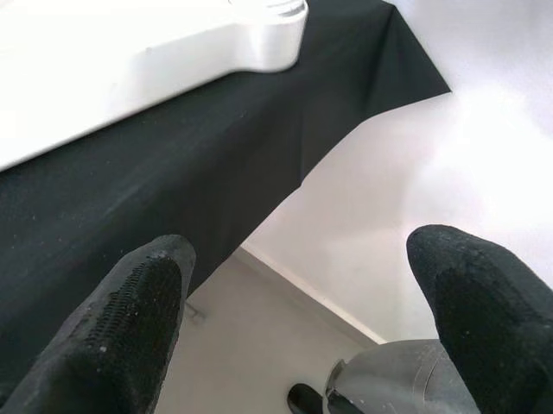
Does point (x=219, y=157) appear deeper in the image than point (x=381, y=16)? No.
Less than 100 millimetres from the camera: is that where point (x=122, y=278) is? Yes.
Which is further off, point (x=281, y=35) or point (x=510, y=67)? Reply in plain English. Of point (x=281, y=35) and point (x=510, y=67), the more distant from the viewpoint is point (x=510, y=67).
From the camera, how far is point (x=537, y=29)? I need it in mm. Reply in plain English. The distance between the camera and point (x=537, y=29) comes out to 391 millimetres.
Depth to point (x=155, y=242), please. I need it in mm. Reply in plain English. The camera sees point (x=155, y=242) at a depth of 95 millimetres.
